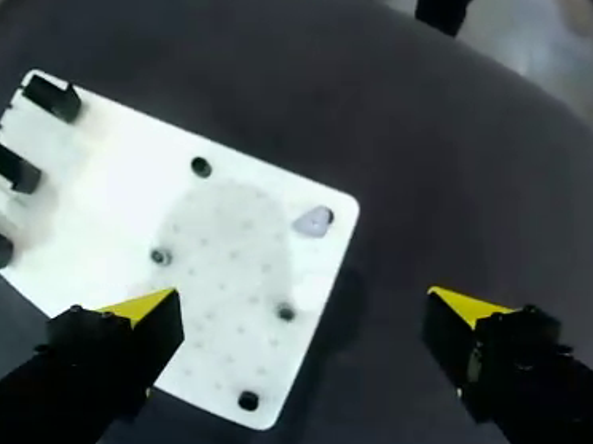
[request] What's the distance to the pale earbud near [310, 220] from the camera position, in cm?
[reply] 19.5 cm.
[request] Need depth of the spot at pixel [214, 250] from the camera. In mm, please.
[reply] 195 mm.
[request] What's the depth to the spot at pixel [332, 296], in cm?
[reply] 19.9 cm.
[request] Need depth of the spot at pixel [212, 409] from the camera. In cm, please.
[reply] 18.1 cm.
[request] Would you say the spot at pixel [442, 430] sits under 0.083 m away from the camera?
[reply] No.
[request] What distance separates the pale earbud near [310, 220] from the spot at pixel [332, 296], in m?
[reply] 0.048 m.
